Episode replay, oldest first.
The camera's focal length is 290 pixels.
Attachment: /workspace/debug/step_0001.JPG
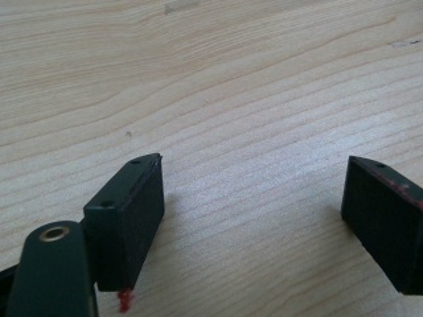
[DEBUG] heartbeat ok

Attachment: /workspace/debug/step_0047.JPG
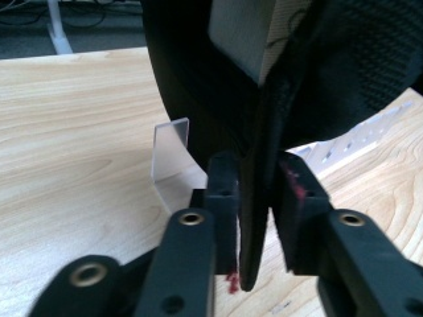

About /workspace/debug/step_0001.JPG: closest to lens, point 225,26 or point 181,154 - point 181,154
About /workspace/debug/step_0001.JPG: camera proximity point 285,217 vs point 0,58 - point 285,217
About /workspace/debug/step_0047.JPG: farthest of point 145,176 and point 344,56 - point 145,176
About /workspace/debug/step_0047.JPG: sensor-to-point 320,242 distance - 2.9 inches
